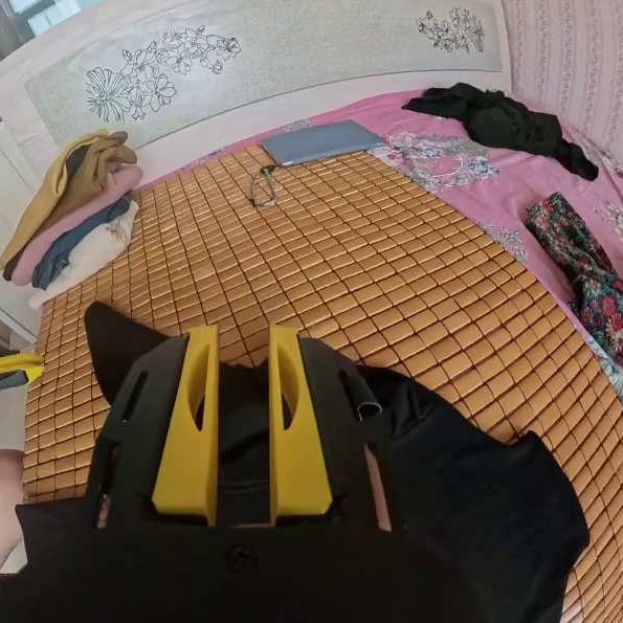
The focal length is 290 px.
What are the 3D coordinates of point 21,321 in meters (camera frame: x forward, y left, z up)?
(0.787, 1.135, -0.025)

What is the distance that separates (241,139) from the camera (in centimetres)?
67.5

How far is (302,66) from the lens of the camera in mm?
612

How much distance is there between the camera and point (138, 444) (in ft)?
0.196

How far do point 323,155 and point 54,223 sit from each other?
526 mm

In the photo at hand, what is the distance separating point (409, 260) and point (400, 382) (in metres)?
0.189

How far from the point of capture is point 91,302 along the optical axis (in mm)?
407

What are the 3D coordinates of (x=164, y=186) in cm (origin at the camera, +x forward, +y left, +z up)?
(60.6, 33.5, 30.4)

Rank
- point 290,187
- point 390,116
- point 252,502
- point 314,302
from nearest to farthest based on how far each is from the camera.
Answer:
1. point 252,502
2. point 314,302
3. point 290,187
4. point 390,116

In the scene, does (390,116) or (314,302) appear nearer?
(314,302)

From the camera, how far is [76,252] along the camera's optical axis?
16.13 inches

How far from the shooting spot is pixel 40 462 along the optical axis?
9.63 inches

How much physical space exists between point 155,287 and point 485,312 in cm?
46.1

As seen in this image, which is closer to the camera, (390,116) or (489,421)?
(489,421)

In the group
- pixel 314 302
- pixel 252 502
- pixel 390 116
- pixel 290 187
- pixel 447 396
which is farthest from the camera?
pixel 390 116

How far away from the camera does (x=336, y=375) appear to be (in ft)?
0.304

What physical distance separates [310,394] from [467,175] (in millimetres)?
621

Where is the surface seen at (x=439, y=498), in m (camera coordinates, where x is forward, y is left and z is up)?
(0.219, -0.121, -0.158)

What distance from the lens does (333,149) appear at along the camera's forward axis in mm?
588

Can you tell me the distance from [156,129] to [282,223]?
1.430 feet

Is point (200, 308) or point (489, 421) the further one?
point (200, 308)

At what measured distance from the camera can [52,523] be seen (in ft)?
0.623

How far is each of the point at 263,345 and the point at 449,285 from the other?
249 millimetres
